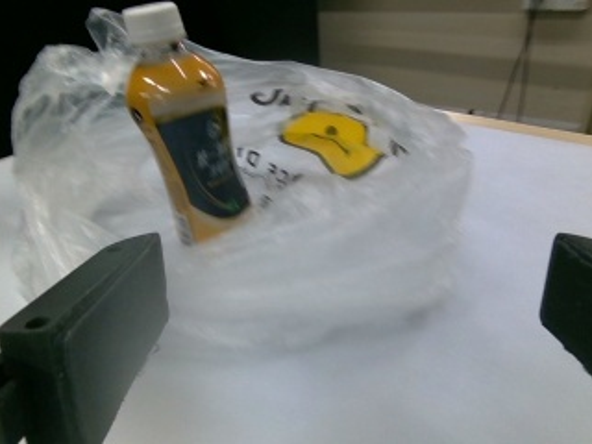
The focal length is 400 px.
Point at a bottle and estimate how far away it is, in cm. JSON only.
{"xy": [187, 147], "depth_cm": 24.3}
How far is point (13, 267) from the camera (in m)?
0.311
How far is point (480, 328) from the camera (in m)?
0.221
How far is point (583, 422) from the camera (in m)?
0.174
